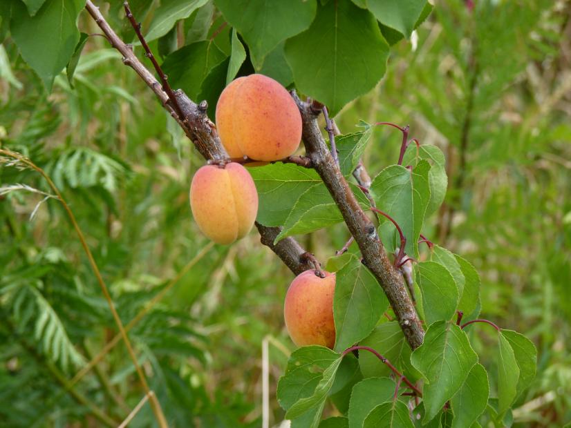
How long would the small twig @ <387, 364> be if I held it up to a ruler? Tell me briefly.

4.7cm or so.

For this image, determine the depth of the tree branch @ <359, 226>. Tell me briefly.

Approximately 51.6cm.

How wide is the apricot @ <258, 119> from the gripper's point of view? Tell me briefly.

roughly 4.5cm

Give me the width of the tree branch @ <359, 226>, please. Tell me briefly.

About 1.1cm across.

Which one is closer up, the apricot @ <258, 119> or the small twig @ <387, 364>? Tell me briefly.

I'd say the apricot.

